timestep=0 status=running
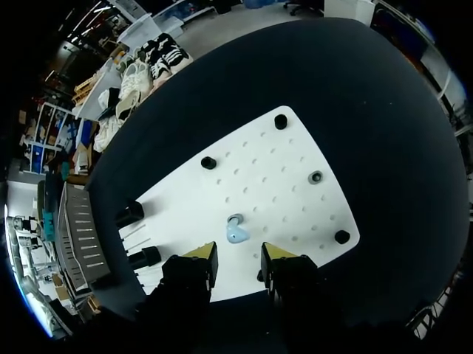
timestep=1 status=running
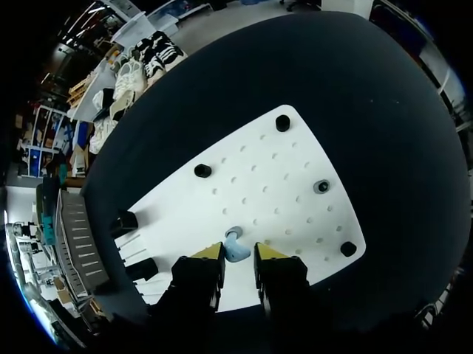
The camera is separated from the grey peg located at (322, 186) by 11 centimeters.
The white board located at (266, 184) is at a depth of 13 centimeters.
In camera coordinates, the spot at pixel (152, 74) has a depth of 46 centimeters.
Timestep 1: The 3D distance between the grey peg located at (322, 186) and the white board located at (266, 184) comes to 4 centimeters.
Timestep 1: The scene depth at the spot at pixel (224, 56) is 15 centimeters.
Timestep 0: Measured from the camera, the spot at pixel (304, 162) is 13 centimeters away.
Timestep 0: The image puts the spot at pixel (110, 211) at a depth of 22 centimeters.
